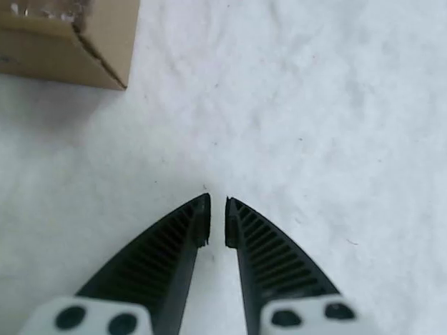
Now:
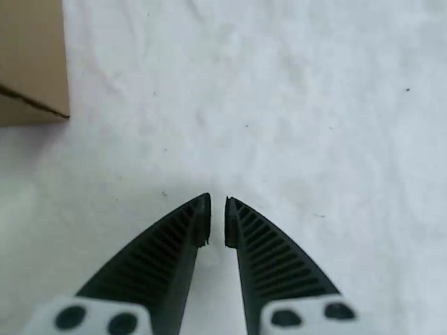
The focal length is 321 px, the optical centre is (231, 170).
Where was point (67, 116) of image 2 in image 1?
[125, 87]
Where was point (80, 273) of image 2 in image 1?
[104, 247]
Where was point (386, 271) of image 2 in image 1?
[401, 309]
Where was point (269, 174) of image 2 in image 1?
[311, 191]
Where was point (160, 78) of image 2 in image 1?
[224, 72]
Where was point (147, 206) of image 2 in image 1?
[186, 195]
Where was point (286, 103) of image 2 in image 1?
[342, 126]
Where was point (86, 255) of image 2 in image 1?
[114, 230]
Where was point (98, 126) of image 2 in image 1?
[152, 104]
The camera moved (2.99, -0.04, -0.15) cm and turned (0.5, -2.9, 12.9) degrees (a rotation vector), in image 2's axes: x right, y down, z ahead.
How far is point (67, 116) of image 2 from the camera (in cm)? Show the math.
In image 1: (125, 87)
Lens distortion: small
With the camera's turn undone = (125, 87) rotated by (-0.5, 2.9, -12.9) degrees = (128, 115)
Shift in x = 128 - 67 = 61 px
Pixels from centre = 128 - 231 = -103 px
Depth = (focal length × move right - pixels from centre × move ahead) / shift = (321 × 2.99 - (-103) × (-0.15)) / 61 = (959.79 - 15.45) / 61 = 944.34 / 61 = 15.5 cm
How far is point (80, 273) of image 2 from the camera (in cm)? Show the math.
In image 1: (104, 247)
Lens distortion: small
With the camera's turn undone = (104, 247) rotated by (-0.5, 2.9, -12.9) degrees = (142, 273)
Shift in x = 142 - 80 = 62 px
Pixels from centre = 142 - 231 = -89 px
Depth = (focal length × move right - pixels from centre × move ahead) / shift = (321 × 2.99 - (-89) × (-0.15)) / 62 = (959.79 - 13.35) / 62 = 946.44 / 62 = 15.3 cm
